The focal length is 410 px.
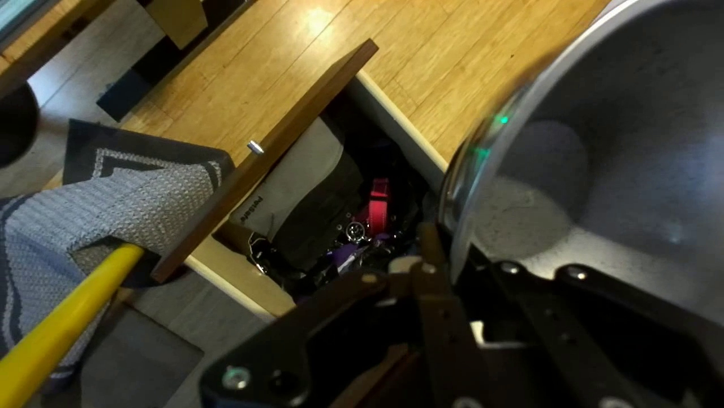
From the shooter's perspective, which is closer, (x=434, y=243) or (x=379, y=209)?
(x=434, y=243)

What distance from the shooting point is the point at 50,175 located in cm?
124.0

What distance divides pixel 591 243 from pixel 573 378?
16.3 cm

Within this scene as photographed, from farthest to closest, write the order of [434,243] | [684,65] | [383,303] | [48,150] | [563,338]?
[48,150], [684,65], [434,243], [383,303], [563,338]

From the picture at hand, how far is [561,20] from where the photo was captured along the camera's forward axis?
5.387 feet

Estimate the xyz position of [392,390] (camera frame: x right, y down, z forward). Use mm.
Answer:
(6, 37, 84)

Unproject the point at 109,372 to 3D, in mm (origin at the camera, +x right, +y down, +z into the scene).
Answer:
(-835, 539, 1358)

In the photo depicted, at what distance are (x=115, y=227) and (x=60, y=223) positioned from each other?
131mm

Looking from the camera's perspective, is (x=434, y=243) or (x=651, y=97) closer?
(x=434, y=243)

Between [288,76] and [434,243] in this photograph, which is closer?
[434,243]

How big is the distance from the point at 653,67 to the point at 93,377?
1.663m

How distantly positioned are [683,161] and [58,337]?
0.950 metres

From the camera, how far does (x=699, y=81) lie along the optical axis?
6.79 inches

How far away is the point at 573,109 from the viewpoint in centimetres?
18.7

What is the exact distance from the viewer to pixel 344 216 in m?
0.636

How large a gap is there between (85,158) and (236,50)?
0.563 metres

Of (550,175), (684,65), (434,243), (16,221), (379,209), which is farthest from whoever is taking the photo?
(16,221)

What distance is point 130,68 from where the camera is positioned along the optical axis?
120.4cm

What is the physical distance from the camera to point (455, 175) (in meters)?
0.159

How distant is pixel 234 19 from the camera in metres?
1.306

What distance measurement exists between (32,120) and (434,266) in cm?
147.7

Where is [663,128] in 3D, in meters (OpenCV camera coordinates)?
(0.136, -0.036, 0.190)

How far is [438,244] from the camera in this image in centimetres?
14.6
